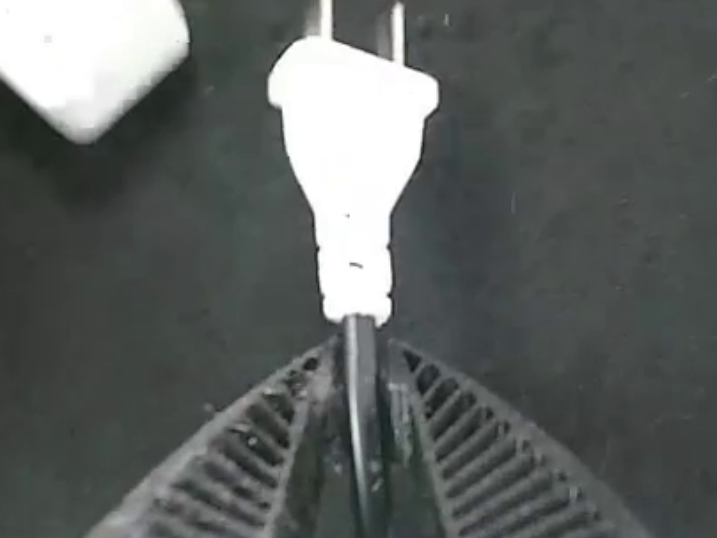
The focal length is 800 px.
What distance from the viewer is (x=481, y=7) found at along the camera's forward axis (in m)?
0.17

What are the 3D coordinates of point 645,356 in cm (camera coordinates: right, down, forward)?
(5.9, 1.8, 16.3)

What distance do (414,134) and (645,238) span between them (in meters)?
0.07

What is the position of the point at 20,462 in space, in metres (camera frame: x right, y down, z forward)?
(-0.059, 0.034, 0.149)

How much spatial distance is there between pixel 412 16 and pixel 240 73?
0.121 ft

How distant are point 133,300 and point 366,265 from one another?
5.3 centimetres

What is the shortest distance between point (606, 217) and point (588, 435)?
1.77 inches

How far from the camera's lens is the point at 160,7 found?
0.14m

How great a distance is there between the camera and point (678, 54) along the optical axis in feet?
0.56

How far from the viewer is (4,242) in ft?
0.50

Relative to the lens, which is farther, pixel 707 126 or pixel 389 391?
pixel 707 126

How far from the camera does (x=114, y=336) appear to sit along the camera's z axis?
0.15 m

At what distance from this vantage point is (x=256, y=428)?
0.345 ft

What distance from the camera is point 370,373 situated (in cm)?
12.2

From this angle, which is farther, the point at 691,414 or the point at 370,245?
the point at 691,414

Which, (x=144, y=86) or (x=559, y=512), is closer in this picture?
(x=559, y=512)

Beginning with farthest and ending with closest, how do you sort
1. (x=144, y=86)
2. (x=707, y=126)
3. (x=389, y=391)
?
(x=707, y=126), (x=144, y=86), (x=389, y=391)

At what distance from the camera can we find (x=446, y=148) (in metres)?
0.16

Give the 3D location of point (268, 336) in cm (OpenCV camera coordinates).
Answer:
(-1.7, 1.3, 15.6)

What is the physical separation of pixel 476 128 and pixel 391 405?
70 millimetres

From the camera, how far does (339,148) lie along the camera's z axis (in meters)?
0.12

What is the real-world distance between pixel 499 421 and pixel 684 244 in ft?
0.27

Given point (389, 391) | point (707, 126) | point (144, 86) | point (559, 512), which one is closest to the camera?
point (559, 512)
